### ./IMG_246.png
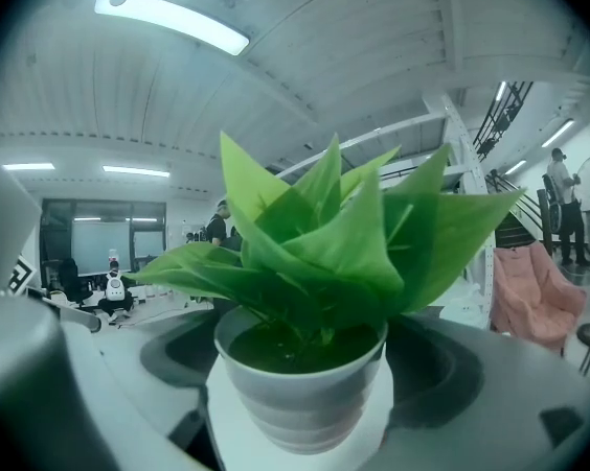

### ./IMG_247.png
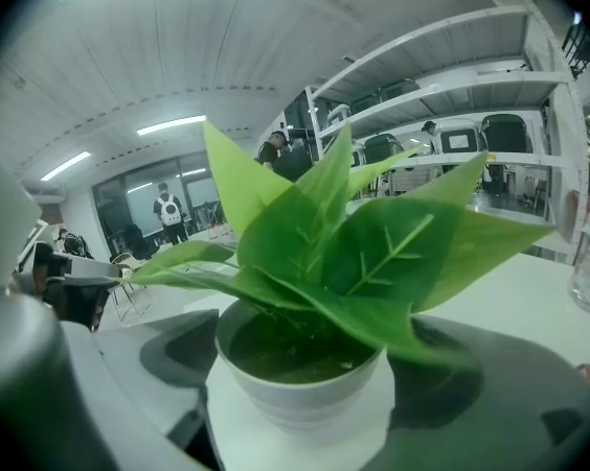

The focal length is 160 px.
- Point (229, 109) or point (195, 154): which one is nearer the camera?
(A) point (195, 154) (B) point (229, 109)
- (B)
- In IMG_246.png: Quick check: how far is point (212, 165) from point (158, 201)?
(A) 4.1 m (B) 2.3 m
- (B)
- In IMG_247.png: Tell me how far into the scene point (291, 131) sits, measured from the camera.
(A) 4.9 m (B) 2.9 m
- (A)
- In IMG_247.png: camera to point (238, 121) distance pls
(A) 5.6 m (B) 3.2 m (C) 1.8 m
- (B)
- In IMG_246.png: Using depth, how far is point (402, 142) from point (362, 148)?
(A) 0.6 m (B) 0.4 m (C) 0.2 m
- (B)
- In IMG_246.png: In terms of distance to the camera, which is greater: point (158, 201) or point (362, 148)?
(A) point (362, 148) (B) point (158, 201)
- (B)
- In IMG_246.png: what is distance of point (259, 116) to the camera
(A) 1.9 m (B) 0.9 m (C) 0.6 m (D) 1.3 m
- (A)
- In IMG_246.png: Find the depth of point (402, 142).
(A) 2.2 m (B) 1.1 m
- (B)
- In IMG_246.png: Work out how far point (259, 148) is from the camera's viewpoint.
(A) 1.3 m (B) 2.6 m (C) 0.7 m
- (B)
